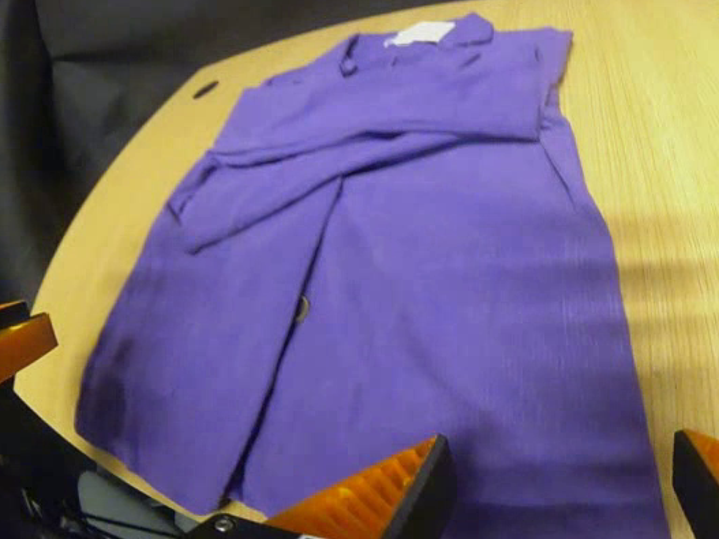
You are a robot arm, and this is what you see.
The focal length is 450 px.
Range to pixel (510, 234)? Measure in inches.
9.8 inches

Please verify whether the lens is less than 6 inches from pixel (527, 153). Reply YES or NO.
NO

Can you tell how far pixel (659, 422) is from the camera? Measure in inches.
6.3 inches

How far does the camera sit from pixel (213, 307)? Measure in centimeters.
31.0 centimeters

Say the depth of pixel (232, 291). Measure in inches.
12.2 inches

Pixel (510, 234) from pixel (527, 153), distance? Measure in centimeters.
8.3 centimeters

